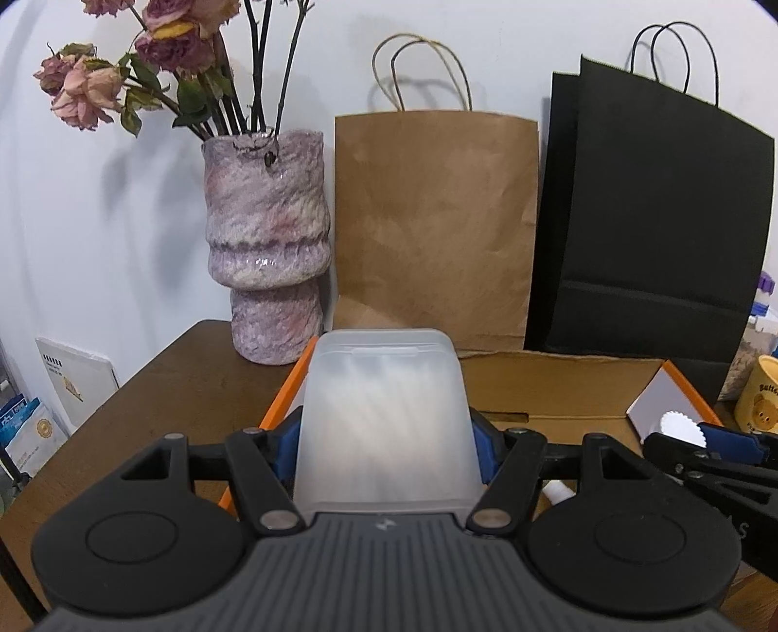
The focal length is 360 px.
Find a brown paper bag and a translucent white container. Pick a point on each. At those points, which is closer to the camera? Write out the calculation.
Brown paper bag: at (436, 194), depth ≈ 32.3 cm
Translucent white container: at (387, 442), depth ≈ 11.2 cm
Compare the depths: 11.2 < 32.3
Closer: translucent white container
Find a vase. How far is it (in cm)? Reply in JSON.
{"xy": [268, 216], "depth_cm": 30.0}
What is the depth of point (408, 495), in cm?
10.0
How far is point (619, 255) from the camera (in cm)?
26.5
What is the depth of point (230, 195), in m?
0.29
